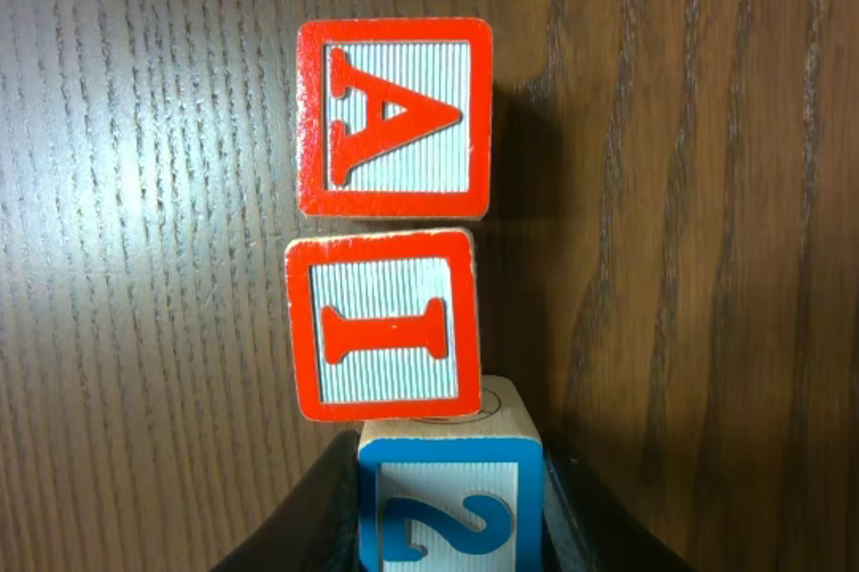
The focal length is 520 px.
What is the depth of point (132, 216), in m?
0.113
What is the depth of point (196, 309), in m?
0.114
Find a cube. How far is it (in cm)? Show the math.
Pixel: (449, 469)
Edge pixels: (360, 472), (543, 472)
Apparent size = 543 - 360 = 183 px
Real size ≈ 2.8 cm
Distance = focal length * real size / apparent size = 520 * 2.8 / 183 = 8.0 cm
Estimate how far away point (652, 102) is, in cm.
10.4
